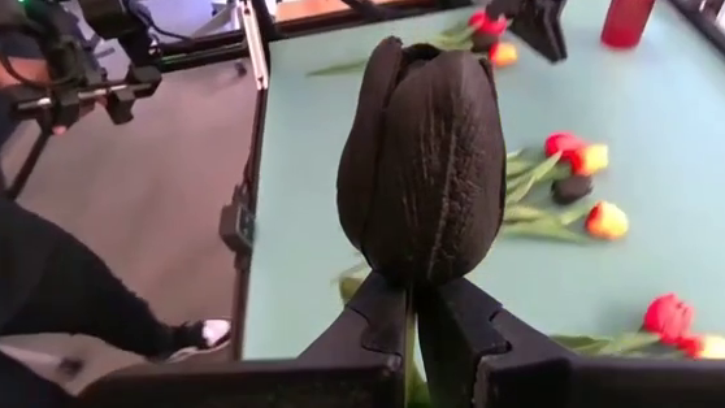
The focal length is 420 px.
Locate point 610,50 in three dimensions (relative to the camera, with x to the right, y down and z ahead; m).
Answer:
(0.407, -0.253, 0.669)

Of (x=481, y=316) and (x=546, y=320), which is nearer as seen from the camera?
(x=481, y=316)

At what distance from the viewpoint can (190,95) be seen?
225.9 cm

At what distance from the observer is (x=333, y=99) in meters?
0.71

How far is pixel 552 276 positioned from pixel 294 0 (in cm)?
75.5

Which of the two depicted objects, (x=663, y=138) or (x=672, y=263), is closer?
(x=672, y=263)

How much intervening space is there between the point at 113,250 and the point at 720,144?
1.89 metres

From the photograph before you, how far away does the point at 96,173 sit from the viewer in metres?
2.01

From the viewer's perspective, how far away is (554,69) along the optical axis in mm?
664

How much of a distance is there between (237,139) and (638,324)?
1.84 meters

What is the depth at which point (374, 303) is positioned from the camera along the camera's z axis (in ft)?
0.25

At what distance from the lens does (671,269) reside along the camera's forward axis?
1.461 ft

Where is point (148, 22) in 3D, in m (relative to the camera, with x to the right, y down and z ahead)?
(-0.402, -0.341, 0.803)

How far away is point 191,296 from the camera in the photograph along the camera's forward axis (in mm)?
1522

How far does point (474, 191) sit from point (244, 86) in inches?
91.34

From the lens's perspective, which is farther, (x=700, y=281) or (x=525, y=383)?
(x=700, y=281)

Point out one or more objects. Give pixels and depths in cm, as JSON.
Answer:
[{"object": "black tulip", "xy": [420, 155], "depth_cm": 8.1}, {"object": "table", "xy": [307, 226], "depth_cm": 56.2}]

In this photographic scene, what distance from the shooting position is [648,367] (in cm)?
3.5
